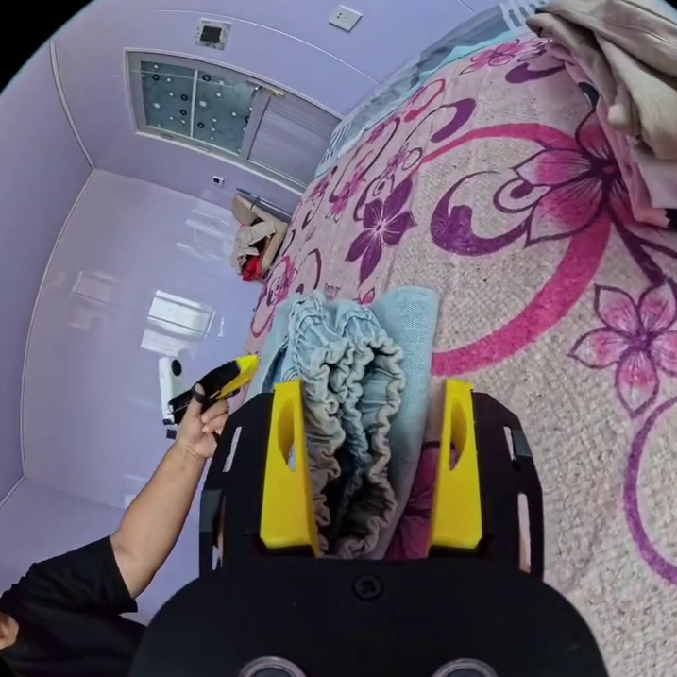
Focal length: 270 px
### Which is further into the scene, the spot at pixel x=333, y=240 or the spot at pixel x=247, y=184?
Looks like the spot at pixel x=247, y=184.

### How far from the spot at pixel x=333, y=240 is the spot at pixel x=590, y=482? Measure in cm.
Somewhere around 43.6 cm.

### The spot at pixel x=590, y=482 is how far from the camera? Measure in cm.
The camera is 6.1 cm from the spot at pixel x=590, y=482.

### Camera-to-spot at pixel x=462, y=299 range? Measure in cm.
I'd say 16.0 cm.

### How much more distant from the viewpoint is the spot at pixel x=368, y=211 than the spot at pixel x=547, y=350? Measure in cm.
by 24.1 cm

### Is it more than 12 cm from the camera to the spot at pixel x=476, y=510?
no

